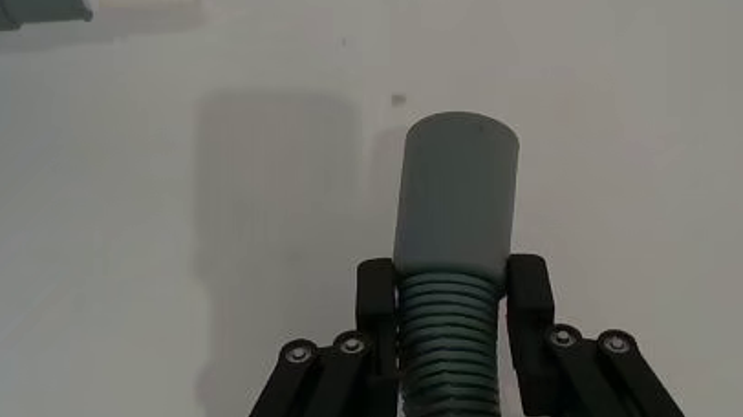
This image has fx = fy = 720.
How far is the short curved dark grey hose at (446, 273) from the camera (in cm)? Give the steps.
Physical span ≈ 2.4 cm
Edges: (398, 270), (504, 277)
Apparent span = √((504 - 398)² + (277 - 270)²) = 106 px
Distance from the camera = focal length · physical span / apparent span = 720 · 2.4 / 106 = 16.3 cm
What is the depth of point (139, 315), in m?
0.175
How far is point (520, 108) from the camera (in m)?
0.210
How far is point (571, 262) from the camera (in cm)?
19.4
